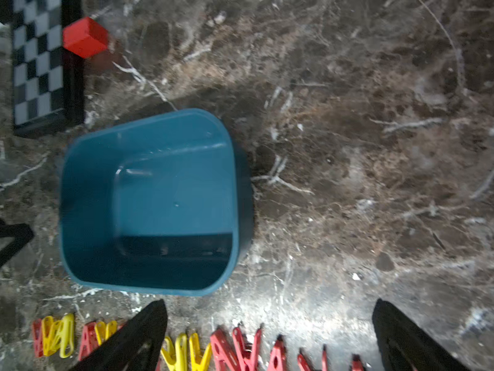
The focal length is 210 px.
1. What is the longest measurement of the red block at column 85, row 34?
6.7 cm
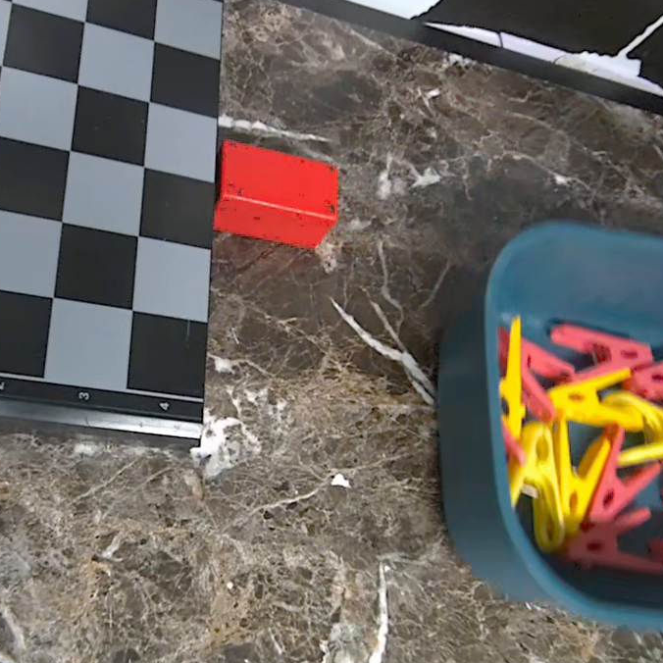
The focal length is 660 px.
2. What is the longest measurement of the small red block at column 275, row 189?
5.8 cm
